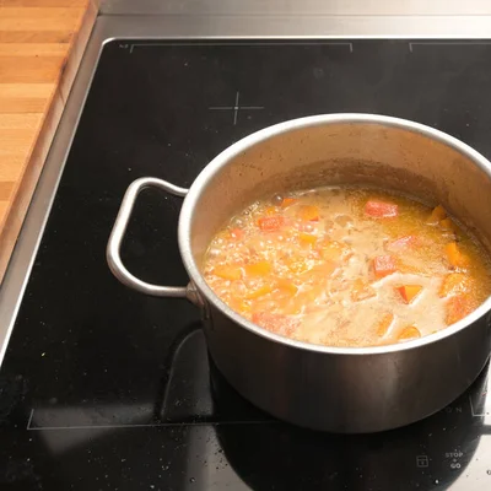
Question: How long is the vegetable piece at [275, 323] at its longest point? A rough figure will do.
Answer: ~3 centimeters.

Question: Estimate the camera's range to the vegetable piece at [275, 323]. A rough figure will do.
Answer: ~87 centimeters.

